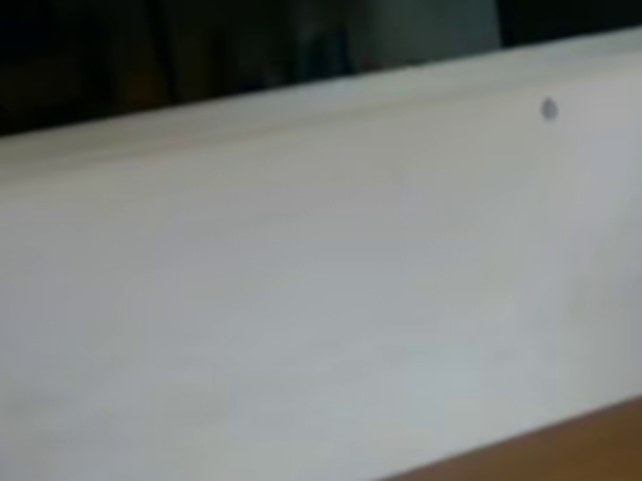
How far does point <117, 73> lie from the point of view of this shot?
686 millimeters
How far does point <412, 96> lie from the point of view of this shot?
701 millimeters
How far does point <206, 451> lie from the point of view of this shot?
692 millimeters
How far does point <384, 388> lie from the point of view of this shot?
736 millimeters
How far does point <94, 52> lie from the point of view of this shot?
678 millimeters
